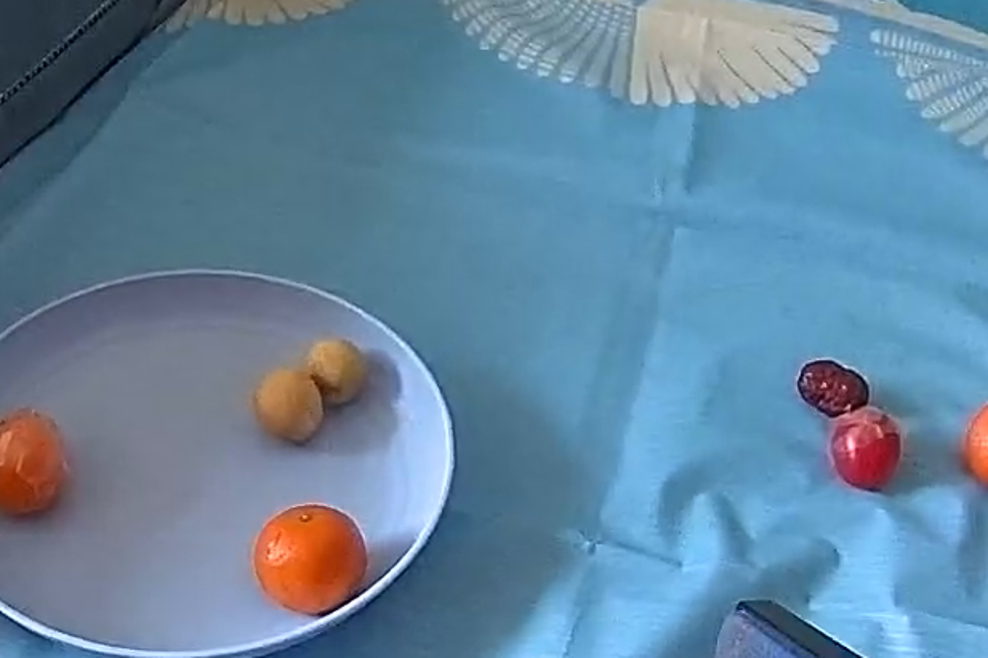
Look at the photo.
required jaw opening for the small orange fruit near <308, 561>: 0.04 m
which farther the small orange fruit near <308, 561> vs the blue cloth near <610, 279>: The blue cloth
distance camera to the red fruit near <868, 437>: 0.45 m
